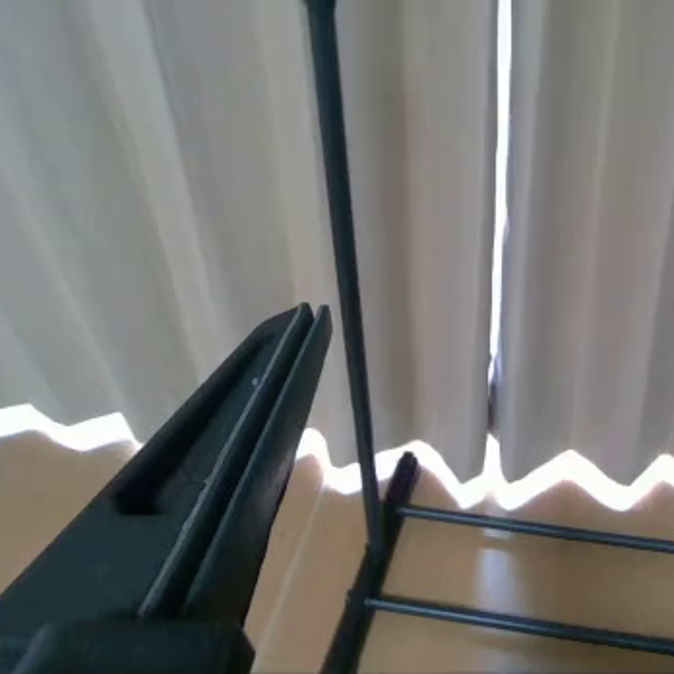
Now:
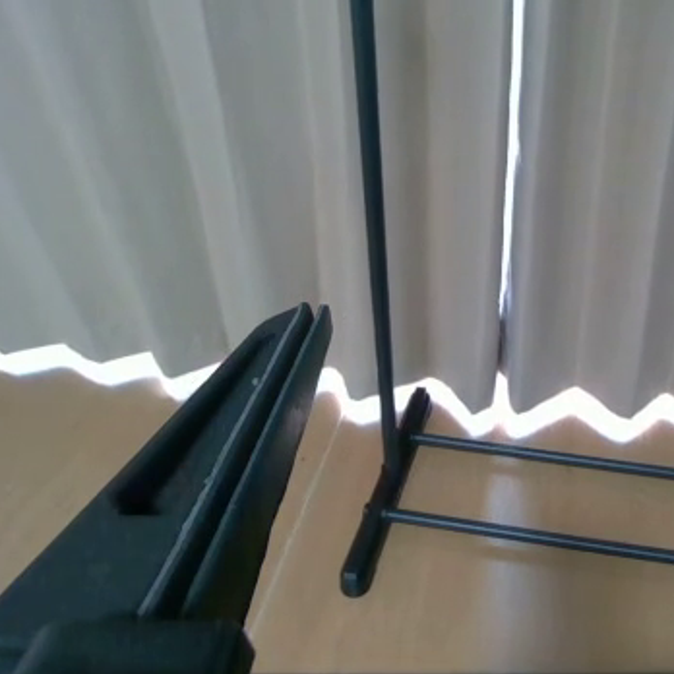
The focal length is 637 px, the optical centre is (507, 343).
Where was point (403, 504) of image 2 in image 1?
[388, 589]
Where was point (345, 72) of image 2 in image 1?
[318, 138]
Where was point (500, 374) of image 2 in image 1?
[491, 437]
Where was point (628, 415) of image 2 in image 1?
[627, 480]
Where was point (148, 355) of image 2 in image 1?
[118, 416]
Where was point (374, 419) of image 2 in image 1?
[357, 490]
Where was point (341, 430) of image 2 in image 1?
[323, 501]
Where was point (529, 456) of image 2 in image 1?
[522, 529]
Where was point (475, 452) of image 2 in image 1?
[465, 525]
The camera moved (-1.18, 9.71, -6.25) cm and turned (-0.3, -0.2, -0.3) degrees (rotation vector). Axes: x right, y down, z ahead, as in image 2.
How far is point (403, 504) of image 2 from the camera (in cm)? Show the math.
Match in image 1: (388, 589)
Lens distortion: small
Without the rotation = (388, 589) rotated by (0.3, 0.2, 0.3) degrees = (389, 584)
Disparity in y = 584 - 504 = 80 px
Pixels from centre = 584 - 343 = 241 px
Depth = (focal length * move down - pixels from centre * move ahead) / disparity = (637 * 9.71 - 241 * (-6.25)) / 80 = (6185.27 - (-1506.25)) / 80 = 7691.52 / 80 = 96.1 cm
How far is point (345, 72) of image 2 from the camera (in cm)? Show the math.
Match in image 1: (318, 138)
Lens distortion: small
Without the rotation = (318, 138) rotated by (0.3, 0.2, 0.3) degrees = (321, 134)
Disparity in y = 134 - 72 = 62 px
Pixels from centre = 134 - 343 = -209 px
Depth = (focal length * move down - pixels from centre * move ahead) / disparity = (637 * 9.71 - (-209) * (-6.25)) / 62 = (6185.27 - 1306.25) / 62 = 4879.02 / 62 = 78.7 cm
